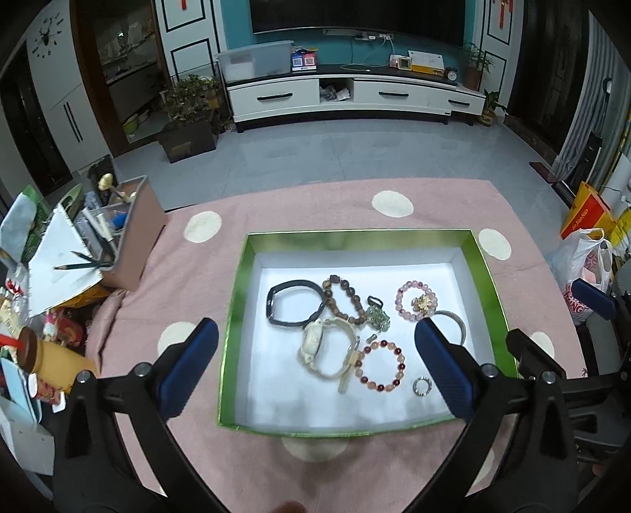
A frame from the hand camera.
How far into the scene is the surface at column 387, row 341, counting from the camera? About 10.1 in
Let me know whether the surface at column 391, row 326 is farther from the camera than 6.4 in. (Y/N) Y
From the camera, how far is the surface at column 163, row 176? About 52.0 in
If I'm looking through this camera, how far away is the surface at column 151, row 97? About 88.6 in
Need to know if the surface at column 450, row 429 is further from the camera than the surface at column 314, row 224. (Y/N) N
Tell me the distance from the camera to the surface at column 208, row 270. About 12.9 in
